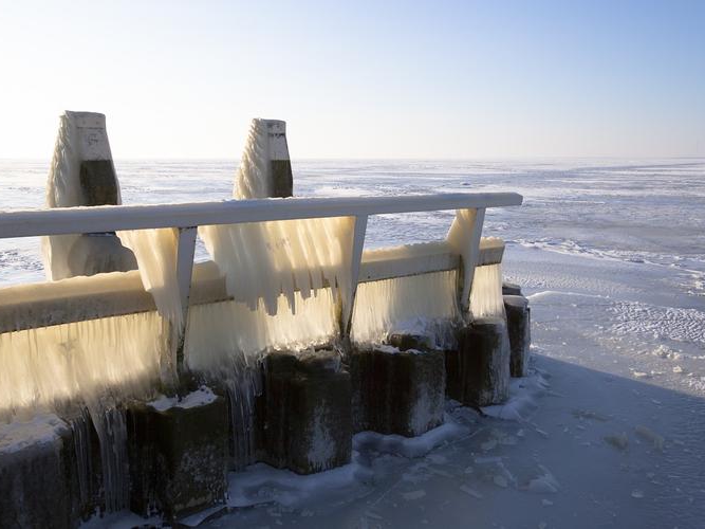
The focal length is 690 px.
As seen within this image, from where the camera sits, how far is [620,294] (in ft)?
26.0

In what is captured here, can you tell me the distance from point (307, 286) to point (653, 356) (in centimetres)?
333

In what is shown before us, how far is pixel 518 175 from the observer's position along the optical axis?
47406 millimetres

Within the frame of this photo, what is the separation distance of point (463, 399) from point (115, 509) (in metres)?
2.34

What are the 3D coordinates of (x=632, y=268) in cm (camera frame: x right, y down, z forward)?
(399, 5, 983)

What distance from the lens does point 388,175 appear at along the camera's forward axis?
44.8 metres

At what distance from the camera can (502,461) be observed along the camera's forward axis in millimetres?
3776

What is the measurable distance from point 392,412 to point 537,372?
1.74 metres

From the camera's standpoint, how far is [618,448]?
156 inches

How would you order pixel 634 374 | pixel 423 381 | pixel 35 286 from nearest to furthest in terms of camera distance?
pixel 35 286, pixel 423 381, pixel 634 374

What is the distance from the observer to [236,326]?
3.49m

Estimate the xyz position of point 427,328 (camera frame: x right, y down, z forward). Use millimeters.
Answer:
(474, 404, 4354)

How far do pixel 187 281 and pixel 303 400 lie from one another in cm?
82

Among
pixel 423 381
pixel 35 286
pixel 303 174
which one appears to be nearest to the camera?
pixel 35 286

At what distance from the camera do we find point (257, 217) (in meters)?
3.21

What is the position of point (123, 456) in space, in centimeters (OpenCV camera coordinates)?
(-100, 83, 299)

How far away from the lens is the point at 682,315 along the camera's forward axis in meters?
6.84

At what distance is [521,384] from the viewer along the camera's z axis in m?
4.96

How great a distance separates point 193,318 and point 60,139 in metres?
1.39

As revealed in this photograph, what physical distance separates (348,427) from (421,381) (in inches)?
22.8

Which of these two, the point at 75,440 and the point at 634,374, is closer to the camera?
the point at 75,440

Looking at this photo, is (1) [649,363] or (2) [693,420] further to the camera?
(1) [649,363]
